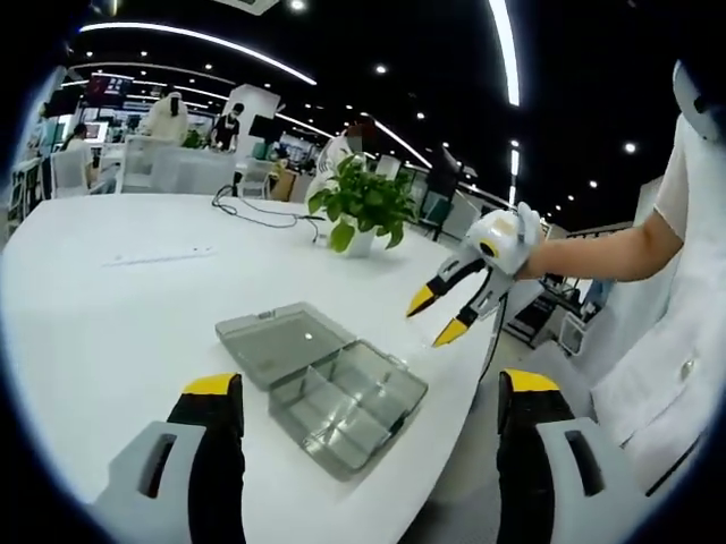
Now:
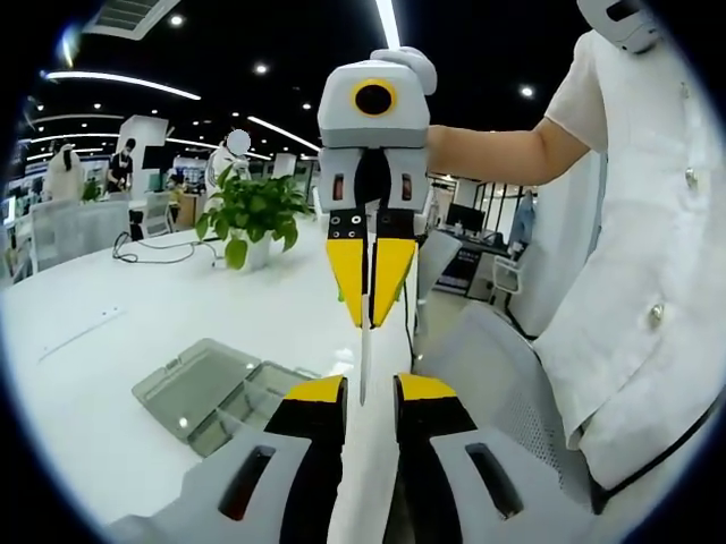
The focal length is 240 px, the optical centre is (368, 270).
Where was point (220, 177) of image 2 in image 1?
[341, 164]
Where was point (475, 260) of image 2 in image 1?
[549, 310]
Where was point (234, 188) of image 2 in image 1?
[352, 177]
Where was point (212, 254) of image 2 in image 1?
[314, 231]
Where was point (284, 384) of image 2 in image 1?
[374, 364]
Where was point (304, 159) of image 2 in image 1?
[408, 166]
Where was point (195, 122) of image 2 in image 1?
[307, 105]
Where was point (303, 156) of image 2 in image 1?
[407, 164]
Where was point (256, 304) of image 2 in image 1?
[352, 288]
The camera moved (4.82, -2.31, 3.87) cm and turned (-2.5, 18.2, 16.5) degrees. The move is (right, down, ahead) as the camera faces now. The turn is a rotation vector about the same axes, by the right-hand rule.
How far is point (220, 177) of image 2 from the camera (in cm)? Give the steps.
Same point in image 1: (341, 164)
Lens distortion: too large to triangulate
Depth ≈ 58.9 cm
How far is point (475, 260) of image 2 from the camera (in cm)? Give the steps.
Same point in image 1: (549, 310)
Lens distortion: too large to triangulate
Depth ≈ 277.0 cm
